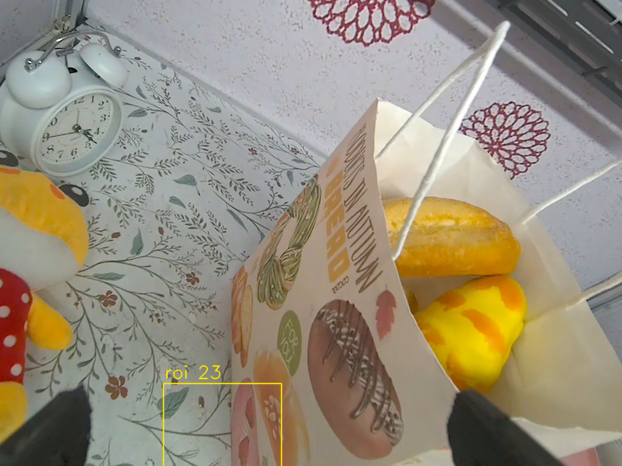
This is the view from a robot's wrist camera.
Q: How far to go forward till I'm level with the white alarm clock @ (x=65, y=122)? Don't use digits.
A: three hundred seven millimetres
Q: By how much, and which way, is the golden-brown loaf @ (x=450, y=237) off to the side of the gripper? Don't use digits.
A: one hundred thirty-one millimetres to the right
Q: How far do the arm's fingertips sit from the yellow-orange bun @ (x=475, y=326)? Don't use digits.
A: two hundred six millimetres
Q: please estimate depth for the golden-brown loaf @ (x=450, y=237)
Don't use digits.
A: two hundred seventy-six millimetres
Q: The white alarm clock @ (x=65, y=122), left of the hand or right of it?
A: left
